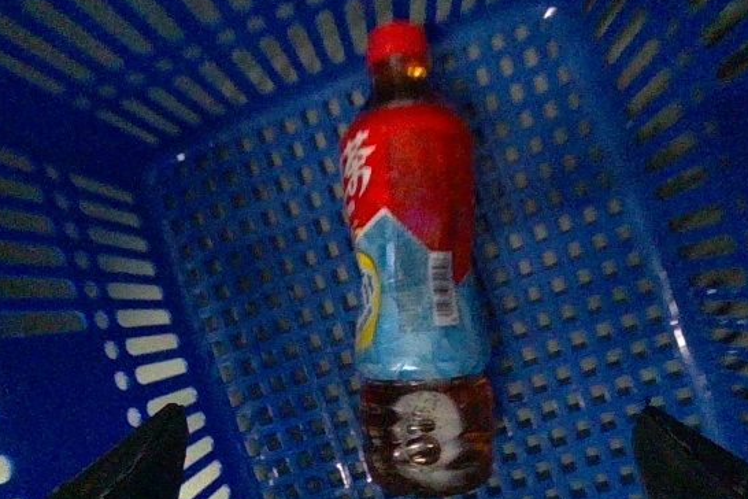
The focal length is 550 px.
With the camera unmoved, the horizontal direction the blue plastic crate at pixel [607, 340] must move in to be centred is left.
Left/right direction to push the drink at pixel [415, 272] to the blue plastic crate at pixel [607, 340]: right.
